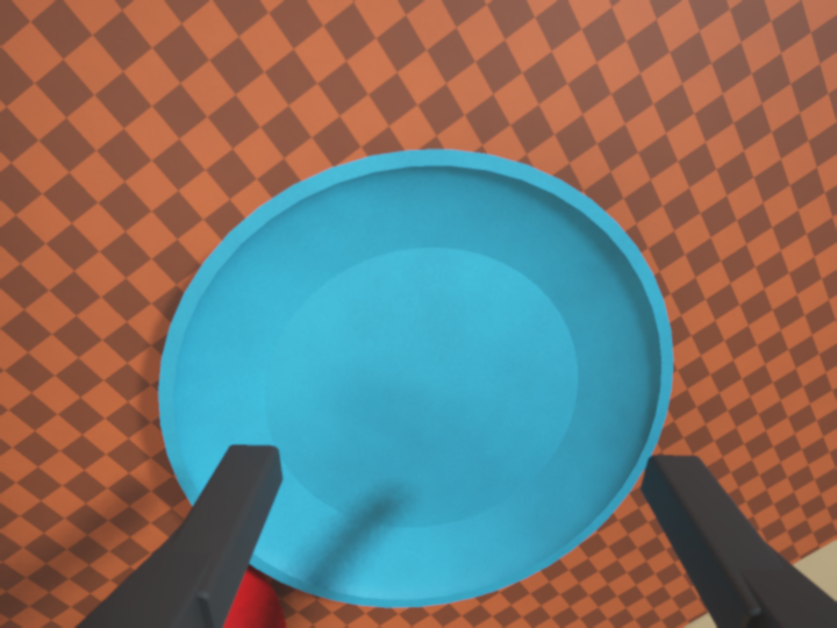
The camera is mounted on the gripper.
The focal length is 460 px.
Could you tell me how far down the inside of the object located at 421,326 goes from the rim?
0.010 m

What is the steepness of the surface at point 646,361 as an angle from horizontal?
30°

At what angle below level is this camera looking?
69°

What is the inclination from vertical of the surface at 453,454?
90°

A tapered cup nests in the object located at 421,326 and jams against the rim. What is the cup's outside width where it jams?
0.144 m

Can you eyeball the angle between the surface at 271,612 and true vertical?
0°

